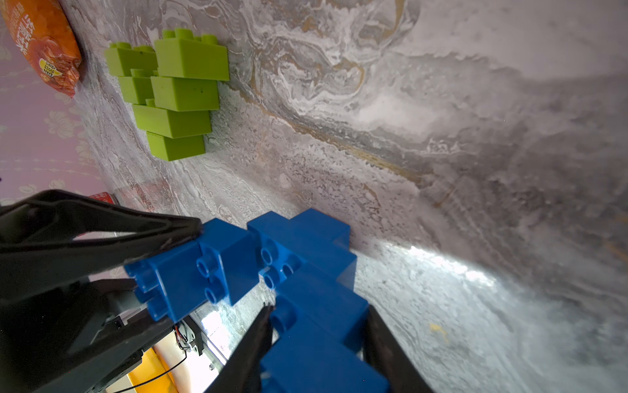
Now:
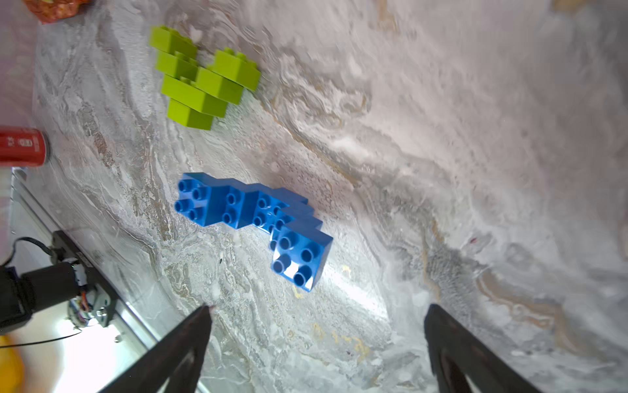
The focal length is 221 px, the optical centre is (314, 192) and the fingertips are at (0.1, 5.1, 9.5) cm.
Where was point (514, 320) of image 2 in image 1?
out of view
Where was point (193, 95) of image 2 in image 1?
[159, 118]
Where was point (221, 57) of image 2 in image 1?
[160, 48]
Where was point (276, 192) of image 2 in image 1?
[293, 225]
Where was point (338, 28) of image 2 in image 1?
out of view
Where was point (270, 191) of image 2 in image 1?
[283, 225]
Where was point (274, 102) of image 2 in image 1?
[255, 85]
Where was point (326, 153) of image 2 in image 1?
[352, 139]
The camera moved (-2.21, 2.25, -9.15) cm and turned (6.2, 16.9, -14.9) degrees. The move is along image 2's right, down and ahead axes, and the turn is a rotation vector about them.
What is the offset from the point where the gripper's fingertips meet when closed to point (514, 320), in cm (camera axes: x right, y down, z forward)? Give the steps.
Same point in image 1: out of view, so can't triangulate
Depth by eye ≈ 16.6 cm
Right of the camera ≈ 15.1 cm
Down from the camera ≈ 9.1 cm
From the fingertips = (right, down, depth) - fingertips = (15.1, 9.1, 16.6) - (0.1, 5.1, 9.5) = (15.0, 4.0, 7.1) cm
Between the fingers? no
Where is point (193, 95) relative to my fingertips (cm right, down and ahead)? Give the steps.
Same point in image 1: (159, 118)
Lens distortion: small
Corrected for the turn = (159, 118) rotated by (-6.2, -16.9, 14.9) degrees = (76, 71)
Shift in x = 76 - 193 = -117 px
Pixels from centre = 76 - 314 = -238 px
Depth = (focal length · move right - pixels from centre · move ahead) / shift = (221 · (-2.21) - (-238) · (-9.15)) / (-117) = (-488.41 - 2177.7) / (-117) = -2666.11 / (-117) = 22.8 cm
Right of the camera ≈ -12.5 cm
Down from the camera ≈ -9.4 cm
From the fingertips = (right, down, depth) - fingertips = (-12.5, -9.4, 22.8) - (0.1, 5.1, 9.5) = (-12.6, -14.5, 13.3) cm
Between the fingers? no
